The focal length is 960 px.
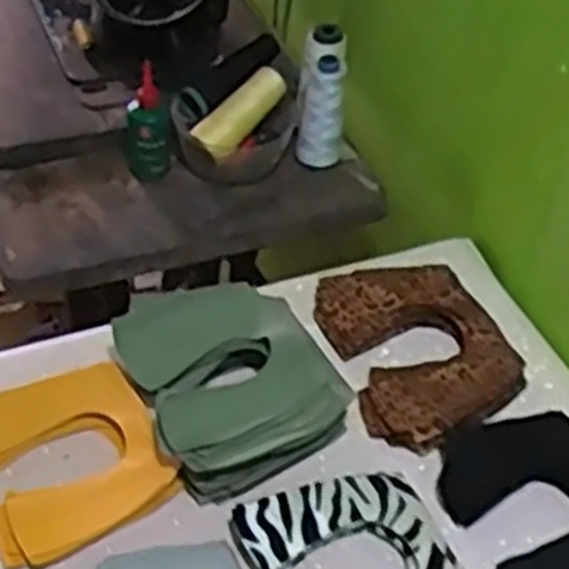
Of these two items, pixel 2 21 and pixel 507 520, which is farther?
pixel 2 21

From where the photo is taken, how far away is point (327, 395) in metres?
0.722

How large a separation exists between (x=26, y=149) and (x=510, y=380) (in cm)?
52.8

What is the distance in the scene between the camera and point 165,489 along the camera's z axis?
694 mm

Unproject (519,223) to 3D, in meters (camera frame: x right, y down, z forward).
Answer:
(0.206, -0.053, 0.874)

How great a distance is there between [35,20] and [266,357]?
57.8 cm

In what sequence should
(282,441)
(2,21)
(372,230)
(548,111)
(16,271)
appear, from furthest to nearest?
(2,21), (372,230), (16,271), (548,111), (282,441)

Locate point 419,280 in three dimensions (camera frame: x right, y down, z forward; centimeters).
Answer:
(11.4, -0.2, 83.6)

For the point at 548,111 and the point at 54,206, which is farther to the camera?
the point at 54,206

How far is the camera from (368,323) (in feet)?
2.686

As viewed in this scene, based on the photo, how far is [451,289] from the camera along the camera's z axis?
83.3 centimetres

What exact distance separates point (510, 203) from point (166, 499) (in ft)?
1.348

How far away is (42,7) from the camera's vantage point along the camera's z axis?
3.690 feet

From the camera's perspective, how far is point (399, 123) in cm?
102.7

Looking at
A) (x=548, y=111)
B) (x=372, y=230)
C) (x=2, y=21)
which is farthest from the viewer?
(x=2, y=21)

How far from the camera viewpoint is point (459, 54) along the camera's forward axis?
35.52 inches

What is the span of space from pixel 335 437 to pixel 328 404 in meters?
0.055

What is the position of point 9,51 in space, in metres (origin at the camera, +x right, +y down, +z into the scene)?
(-0.309, -0.261, 1.077)

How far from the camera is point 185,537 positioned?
0.686 metres

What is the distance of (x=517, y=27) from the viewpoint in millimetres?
804

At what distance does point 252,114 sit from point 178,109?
74 mm

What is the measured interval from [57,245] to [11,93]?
0.231m

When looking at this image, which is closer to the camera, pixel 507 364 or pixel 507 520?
pixel 507 520
